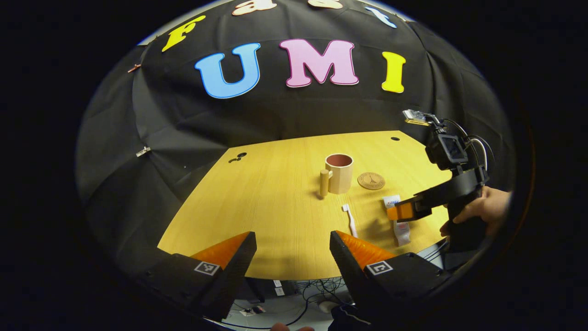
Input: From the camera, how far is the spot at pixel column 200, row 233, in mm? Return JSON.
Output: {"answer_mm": 317}
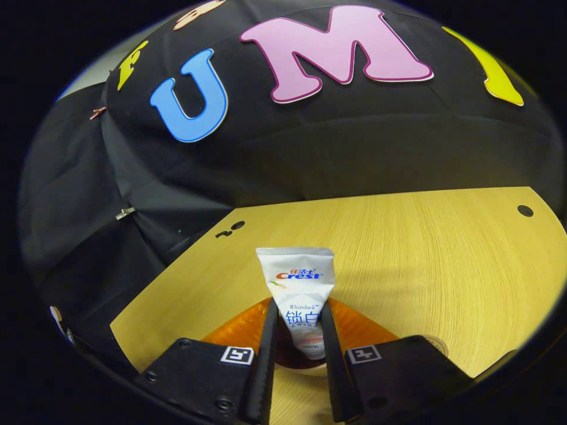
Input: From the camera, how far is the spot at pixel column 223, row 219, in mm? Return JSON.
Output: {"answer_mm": 750}
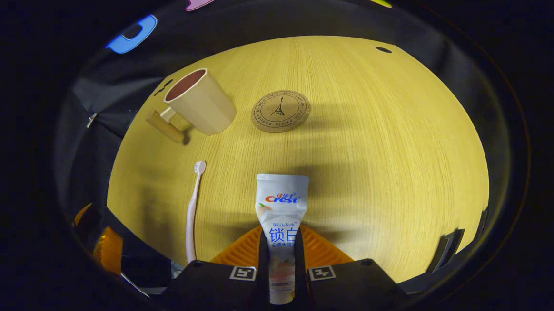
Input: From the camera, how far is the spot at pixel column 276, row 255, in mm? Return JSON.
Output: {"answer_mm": 98}
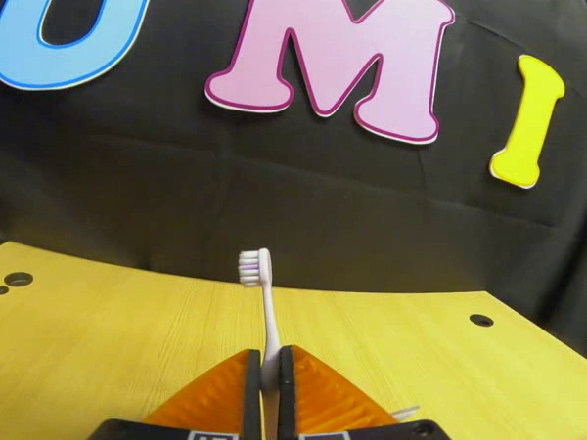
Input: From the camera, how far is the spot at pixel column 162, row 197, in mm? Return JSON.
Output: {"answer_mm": 424}
